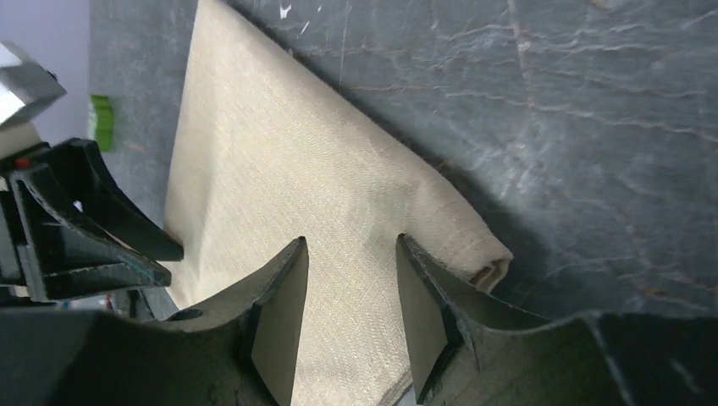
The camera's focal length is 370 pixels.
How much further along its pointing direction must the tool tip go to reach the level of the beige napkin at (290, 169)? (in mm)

60mm

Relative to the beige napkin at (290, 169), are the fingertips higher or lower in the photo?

Lower

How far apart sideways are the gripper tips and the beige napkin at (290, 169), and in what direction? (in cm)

Left 3cm

